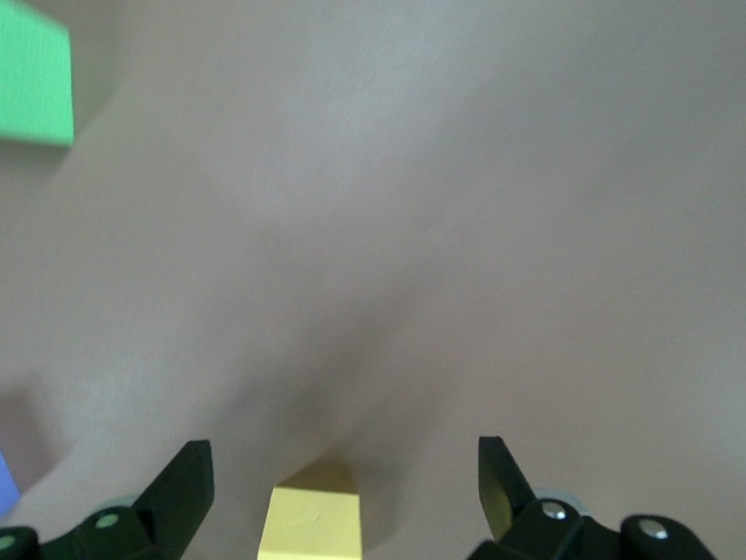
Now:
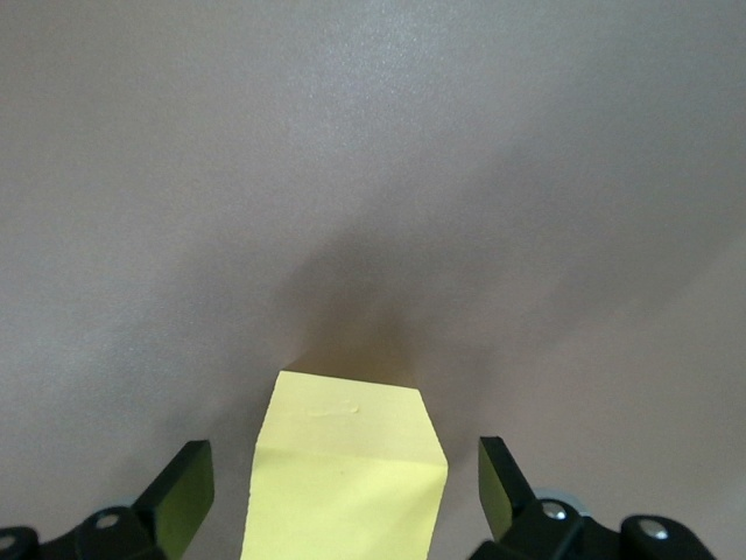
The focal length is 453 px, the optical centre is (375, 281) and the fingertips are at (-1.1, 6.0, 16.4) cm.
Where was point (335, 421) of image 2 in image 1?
[302, 528]
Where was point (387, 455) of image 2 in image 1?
[329, 552]
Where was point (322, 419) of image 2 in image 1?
[295, 527]
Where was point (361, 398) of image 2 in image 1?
[321, 507]
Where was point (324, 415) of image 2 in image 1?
[297, 524]
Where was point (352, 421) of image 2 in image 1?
[313, 528]
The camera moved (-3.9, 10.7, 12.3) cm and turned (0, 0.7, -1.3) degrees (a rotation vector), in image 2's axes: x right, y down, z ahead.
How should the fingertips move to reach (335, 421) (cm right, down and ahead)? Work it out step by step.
Same point in image 1: (302, 528)
Lens distortion: small
Without the rotation = (302, 528) rotated by (0, -0.7, 1.3) degrees = (291, 527)
Disparity in y = 527 − 421 = 106 px
Pixels from centre = 527 − 281 = 246 px
Depth = (focal length × move down − pixels from centre × move ahead) ÷ disparity = (453 × 10.7 − 246 × 12.3) ÷ 106 = (4847.1 − 3025.8) ÷ 106 = 1821.3 ÷ 106 = 17.2 cm
Right of the camera = (x − centre x) × depth ÷ focal length = (335 − 375) × 17.2 ÷ 453 = -1.5 cm
Down from the camera = (y − centre y) × depth ÷ focal length = (421 − 281) × 17.2 ÷ 453 = 5.3 cm
From the fingertips = (right, down, depth) − fingertips = (-1.5, 5.3, 17.2) − (-1.1, 6.0, 16.4) = (-0.4, -0.7, 0.8) cm
Between the fingers? maybe
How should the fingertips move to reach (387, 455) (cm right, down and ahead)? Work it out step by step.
Same point in image 1: (329, 552)
Lens distortion: small
Without the rotation = (329, 552) rotated by (0, -0.7, 1.3) degrees = (317, 551)
Disparity in y = 551 − 455 = 96 px
Pixels from centre = 551 − 281 = 270 px
Depth = (focal length × move down − pixels from centre × move ahead) ÷ disparity = (453 × 10.7 − 270 × 12.3) ÷ 96 = (4847.1 − 3321) ÷ 96 = 1526.1 ÷ 96 = 15.9 cm
Right of the camera = (x − centre x) × depth ÷ focal length = (387 − 375) × 15.9 ÷ 453 = 0.4 cm
Down from the camera = (y − centre y) × depth ÷ focal length = (455 − 281) × 15.9 ÷ 453 = 6.1 cm
From the fingertips = (right, down, depth) − fingertips = (0.4, 6.1, 15.9) − (-1.1, 6.0, 16.4) = (1.5, 0.1, -0.5) cm
Between the fingers? yes
